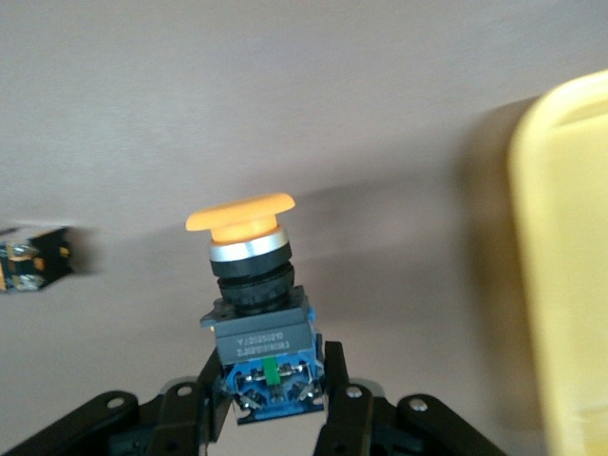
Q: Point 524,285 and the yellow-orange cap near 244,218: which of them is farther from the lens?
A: Point 524,285
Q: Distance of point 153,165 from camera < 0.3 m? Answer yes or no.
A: Yes
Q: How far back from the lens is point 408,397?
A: 11.3 cm
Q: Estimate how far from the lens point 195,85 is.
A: 20.3 cm
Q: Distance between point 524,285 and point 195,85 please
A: 23.2 cm
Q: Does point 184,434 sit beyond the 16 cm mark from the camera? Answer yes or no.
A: No
